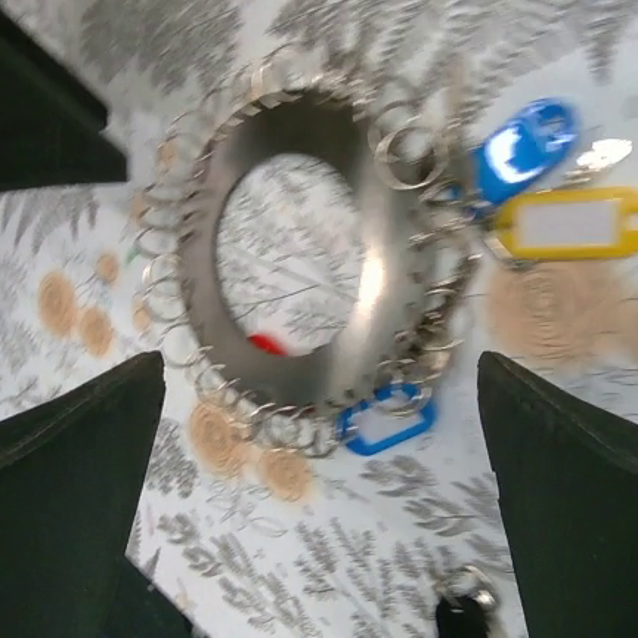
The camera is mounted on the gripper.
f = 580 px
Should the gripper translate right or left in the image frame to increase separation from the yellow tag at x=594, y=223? left
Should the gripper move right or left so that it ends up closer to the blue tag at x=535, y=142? right
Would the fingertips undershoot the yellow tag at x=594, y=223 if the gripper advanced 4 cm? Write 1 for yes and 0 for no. 1
